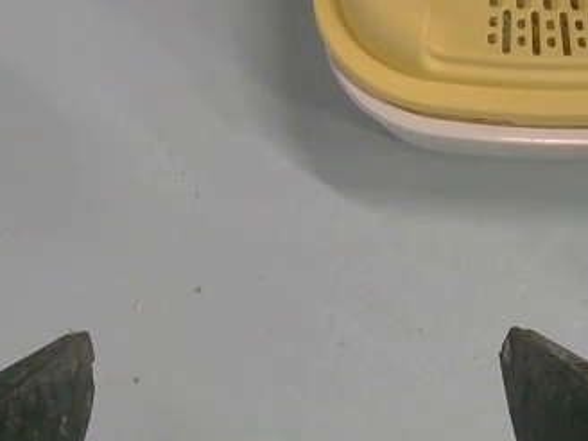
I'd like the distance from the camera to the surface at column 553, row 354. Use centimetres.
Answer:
approximately 12.4 cm
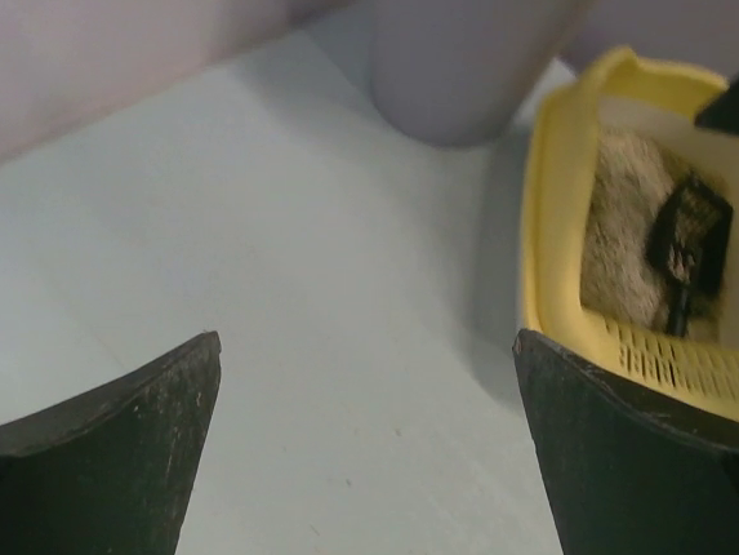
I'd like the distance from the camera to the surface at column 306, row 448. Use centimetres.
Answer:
approximately 43.0 cm
